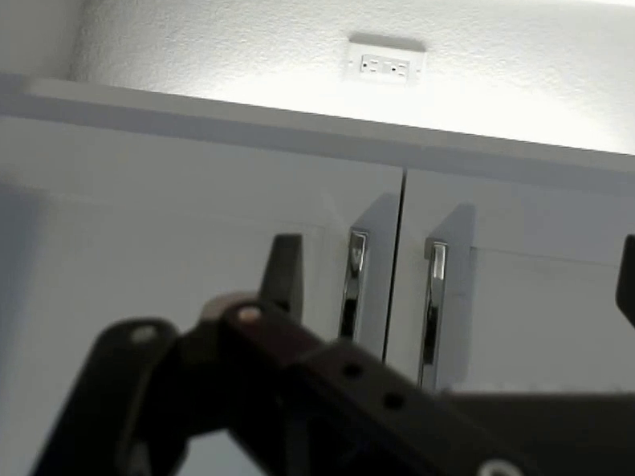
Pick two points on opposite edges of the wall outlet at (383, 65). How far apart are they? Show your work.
True size ≈ 11.2 cm
Endpoints: (347, 60), (424, 71)
Apparent size = √((424 − 347)² + (71 − 60)²) = 78 px
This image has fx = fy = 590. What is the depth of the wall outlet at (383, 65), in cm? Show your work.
Depth = focal length × true size ÷ apparent size = 590 × 11.2 ÷ 78 = 84.7 cm
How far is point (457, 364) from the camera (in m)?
0.450
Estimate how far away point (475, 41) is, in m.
0.861
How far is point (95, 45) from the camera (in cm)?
83.6
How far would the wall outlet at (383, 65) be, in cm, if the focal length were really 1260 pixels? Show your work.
Depth = focal length × true size ÷ apparent size = 1260 × 11.2 ÷ 78 = 180.9 cm
